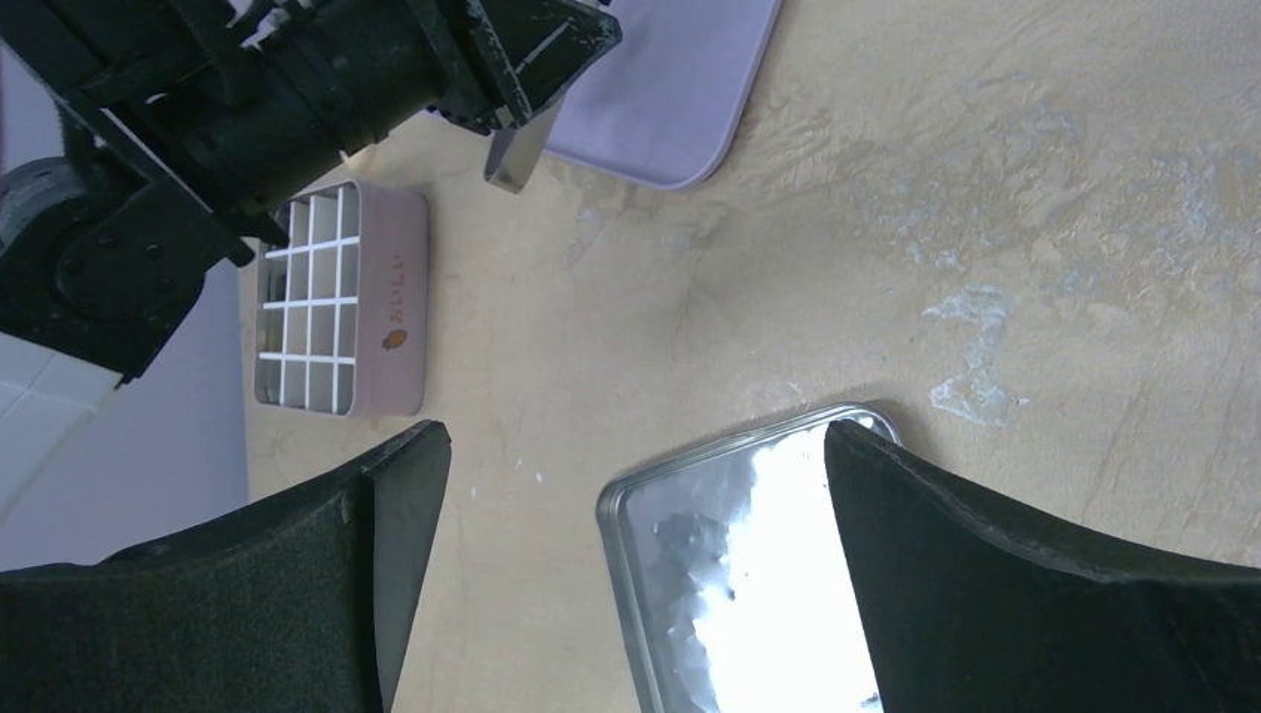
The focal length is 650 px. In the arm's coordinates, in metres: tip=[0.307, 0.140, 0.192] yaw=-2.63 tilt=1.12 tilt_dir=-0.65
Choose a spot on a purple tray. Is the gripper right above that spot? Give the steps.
Purple tray: at (655, 103)
Spot straight below the gripper: (897, 421)
Gap right in the image ≈ -0.128 m
Gap up in the image ≈ 0.183 m
Image right, in the arm's axes = (cos(yaw), sin(yaw)) = (cos(-2.63), sin(-2.63)) = (-0.872, -0.490)
Image up, in the arm's axes = (-sin(yaw), cos(yaw)) = (0.490, -0.872)
Move = gap right · image right + gap up · image up = -0.128 · (-0.872, -0.490) + 0.183 · (0.490, -0.872) = (0.201, -0.097) m
New position = tip + move = (0.307, 0.140) + (0.201, -0.097) = (0.508, 0.043) m
Length of the move = √(0.201² + (-0.097)²) = 0.223 m
Lined up (within 0.02 m)? 0.223 ≥ 0.02, so no
